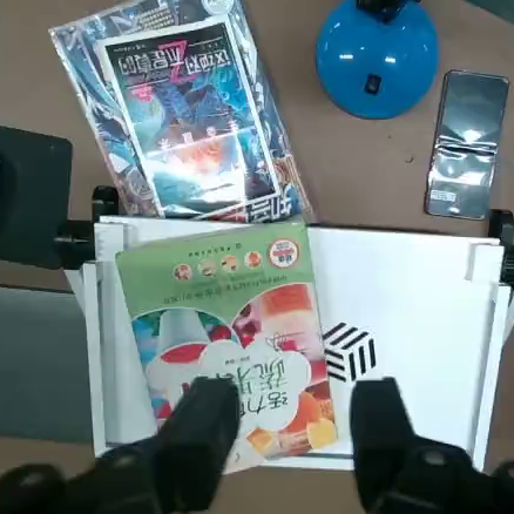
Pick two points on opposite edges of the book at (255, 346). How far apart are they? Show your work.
Physical size ≈ 16.8 cm
Edges: (142, 365), (321, 336)
Size in pixels = √((321 − 142)² + (365 − 336)²) = 181 px
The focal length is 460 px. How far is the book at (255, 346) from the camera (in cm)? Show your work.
Distance = focal length × physical size ÷ size in pixels = 460 × 16.8 ÷ 181 = 42.7 cm
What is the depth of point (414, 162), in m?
0.547
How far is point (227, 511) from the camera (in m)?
0.642
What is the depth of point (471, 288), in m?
0.459
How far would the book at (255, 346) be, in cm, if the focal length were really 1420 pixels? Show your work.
Distance = focal length × physical size ÷ size in pixels = 1420 × 16.8 ÷ 181 = 131.8 cm
